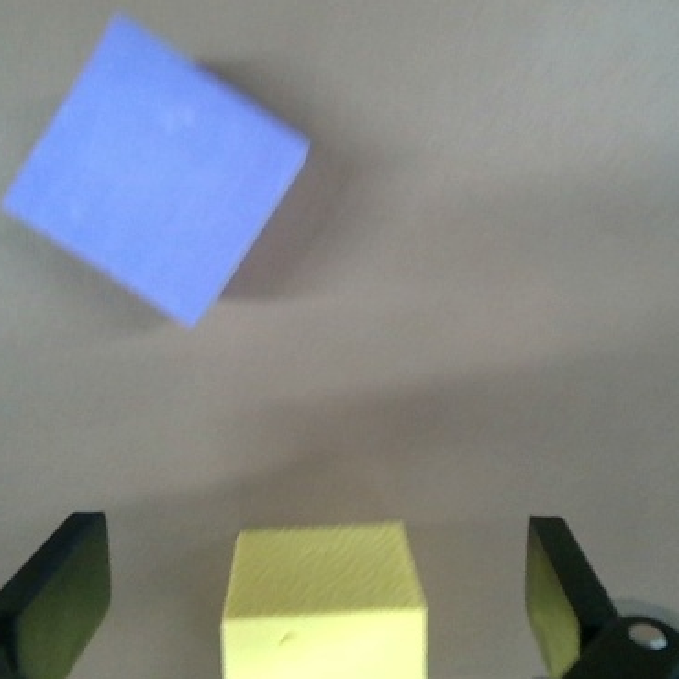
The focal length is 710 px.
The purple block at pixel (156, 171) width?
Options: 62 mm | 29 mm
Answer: 62 mm
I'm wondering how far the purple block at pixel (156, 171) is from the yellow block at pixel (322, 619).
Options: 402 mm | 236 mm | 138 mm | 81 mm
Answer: 138 mm
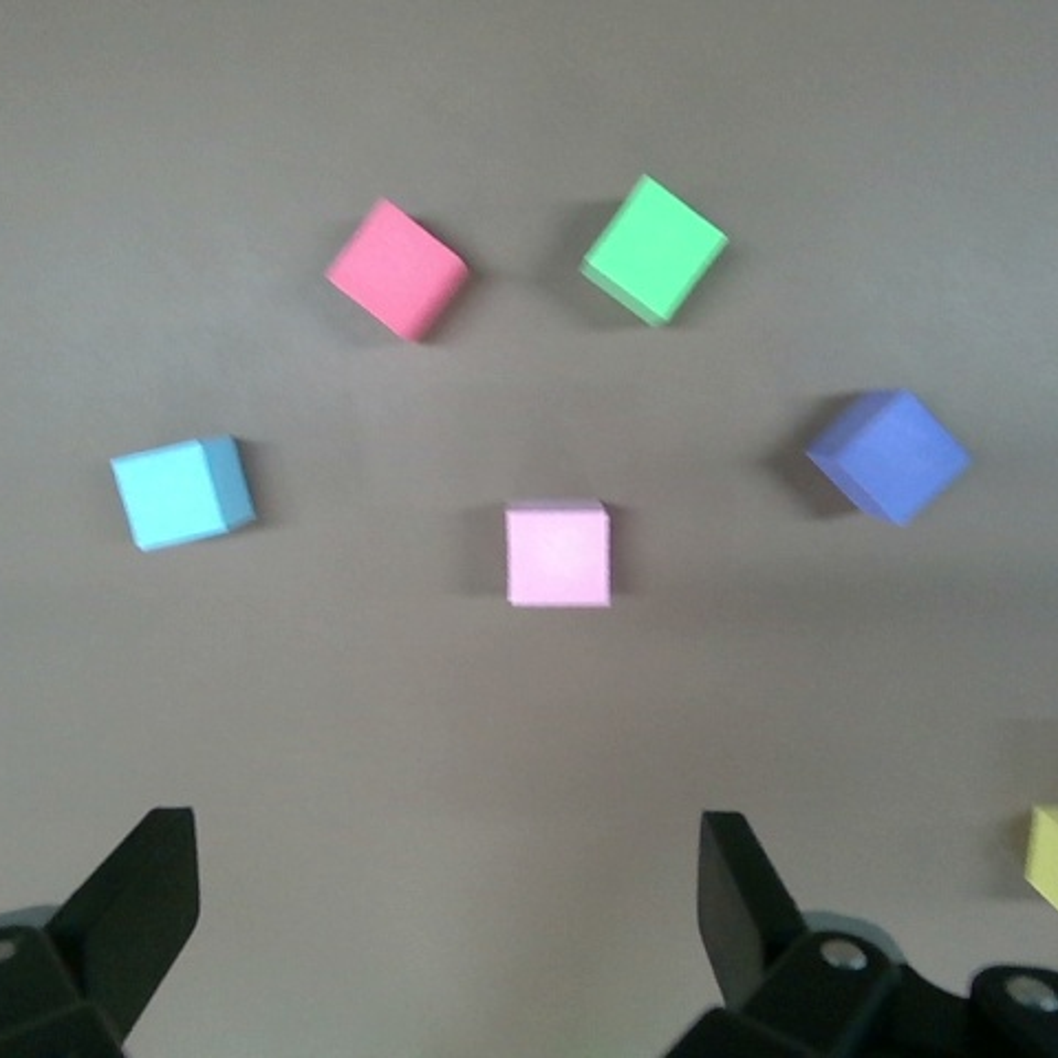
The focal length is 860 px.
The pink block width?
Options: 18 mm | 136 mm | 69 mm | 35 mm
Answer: 69 mm
